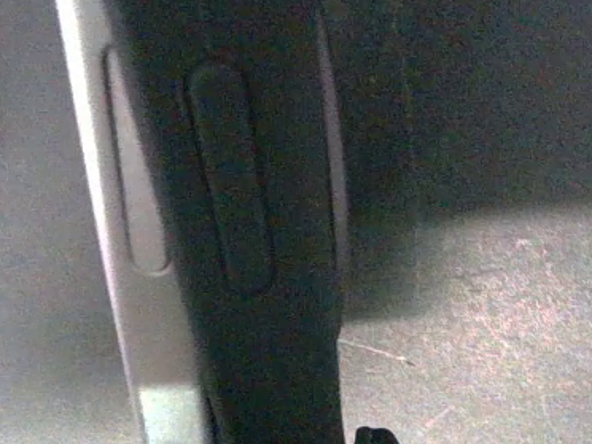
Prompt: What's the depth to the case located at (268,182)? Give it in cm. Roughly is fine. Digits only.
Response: 6

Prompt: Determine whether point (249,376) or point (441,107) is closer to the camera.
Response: point (249,376)

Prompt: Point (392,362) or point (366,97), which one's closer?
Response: point (366,97)

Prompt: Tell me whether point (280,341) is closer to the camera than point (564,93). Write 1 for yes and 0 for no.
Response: 1

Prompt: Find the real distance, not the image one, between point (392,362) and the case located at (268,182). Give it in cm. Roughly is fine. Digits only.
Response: 9

